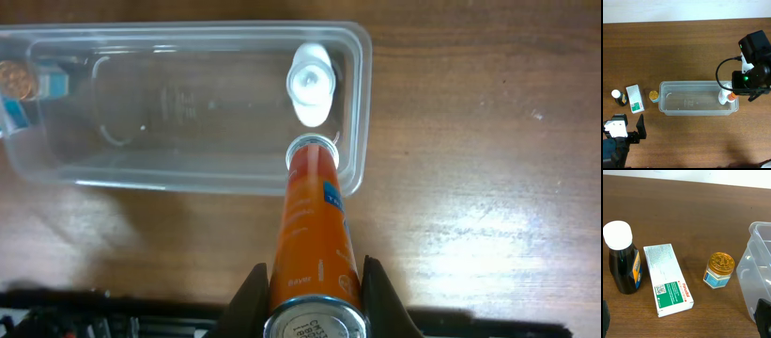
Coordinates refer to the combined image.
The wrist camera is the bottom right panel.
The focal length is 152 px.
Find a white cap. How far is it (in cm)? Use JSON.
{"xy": [618, 235], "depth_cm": 17.0}
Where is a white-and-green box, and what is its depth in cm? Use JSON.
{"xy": [668, 280], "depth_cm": 22.6}
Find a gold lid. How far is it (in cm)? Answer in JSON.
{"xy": [719, 270], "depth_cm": 22.5}
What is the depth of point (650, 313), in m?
0.22
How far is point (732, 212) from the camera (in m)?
0.44
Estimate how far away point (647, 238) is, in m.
0.33
